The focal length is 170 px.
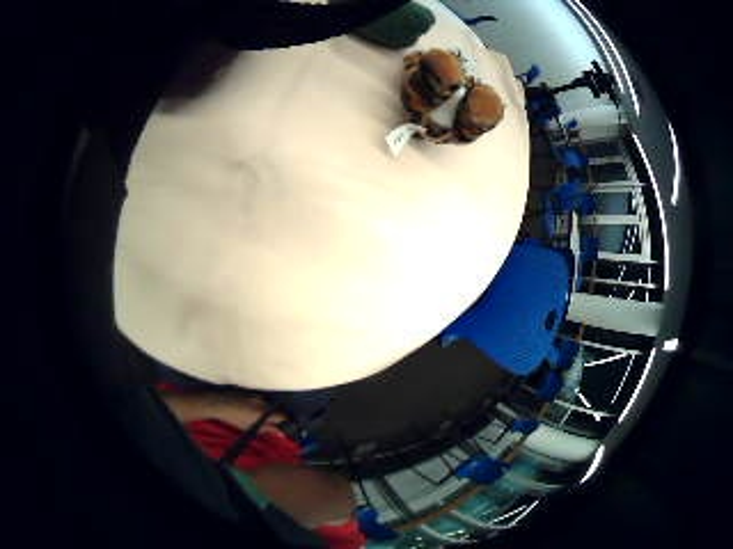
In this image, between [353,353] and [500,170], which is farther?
[500,170]

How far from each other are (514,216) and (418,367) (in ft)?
2.255

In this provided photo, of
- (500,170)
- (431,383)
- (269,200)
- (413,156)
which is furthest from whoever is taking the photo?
(431,383)

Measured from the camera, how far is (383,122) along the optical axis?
15.2cm

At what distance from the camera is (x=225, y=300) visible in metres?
0.113

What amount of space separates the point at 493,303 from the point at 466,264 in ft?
1.192

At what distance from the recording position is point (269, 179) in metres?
0.117

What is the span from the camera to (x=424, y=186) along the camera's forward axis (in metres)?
0.179

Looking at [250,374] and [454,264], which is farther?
[454,264]

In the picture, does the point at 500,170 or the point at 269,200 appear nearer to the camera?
the point at 269,200

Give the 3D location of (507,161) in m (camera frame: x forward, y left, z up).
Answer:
(0.255, -0.274, 0.209)

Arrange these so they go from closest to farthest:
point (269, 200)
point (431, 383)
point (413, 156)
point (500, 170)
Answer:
point (269, 200)
point (413, 156)
point (500, 170)
point (431, 383)

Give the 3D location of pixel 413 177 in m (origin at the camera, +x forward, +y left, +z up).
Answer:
(0.172, -0.045, 0.095)

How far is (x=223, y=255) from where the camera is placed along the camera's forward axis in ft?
0.360

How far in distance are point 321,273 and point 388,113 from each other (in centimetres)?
18.8

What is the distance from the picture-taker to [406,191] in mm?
170

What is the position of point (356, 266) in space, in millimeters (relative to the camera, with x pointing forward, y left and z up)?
(156, 14, -2)

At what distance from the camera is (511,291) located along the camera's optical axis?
0.432 metres

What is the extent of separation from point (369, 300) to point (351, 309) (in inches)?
0.78

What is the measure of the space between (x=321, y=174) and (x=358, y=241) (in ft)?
0.220

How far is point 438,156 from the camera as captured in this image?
18.3 centimetres

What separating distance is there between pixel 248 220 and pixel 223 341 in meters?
0.108

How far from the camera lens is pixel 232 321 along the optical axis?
0.379 ft
